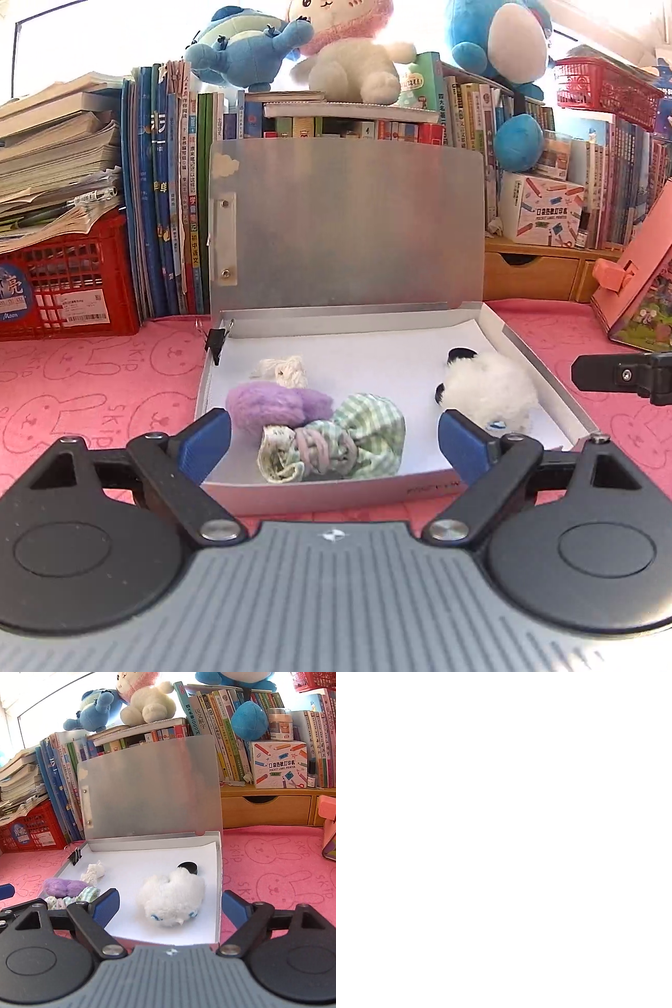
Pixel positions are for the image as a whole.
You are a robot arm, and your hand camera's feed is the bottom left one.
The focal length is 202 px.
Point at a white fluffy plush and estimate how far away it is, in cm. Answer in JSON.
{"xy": [171, 901], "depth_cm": 23.7}
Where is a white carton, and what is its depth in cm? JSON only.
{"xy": [278, 763], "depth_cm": 33.0}
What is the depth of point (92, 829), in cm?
43.7
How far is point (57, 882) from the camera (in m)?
0.26
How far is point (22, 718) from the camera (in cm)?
53.6
